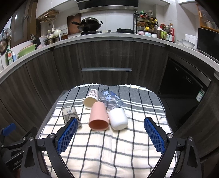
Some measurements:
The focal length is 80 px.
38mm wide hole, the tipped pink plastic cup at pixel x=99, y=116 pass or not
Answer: No.
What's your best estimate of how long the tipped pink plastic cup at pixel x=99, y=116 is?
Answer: 119mm.
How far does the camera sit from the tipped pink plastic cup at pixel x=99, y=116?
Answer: 277mm.
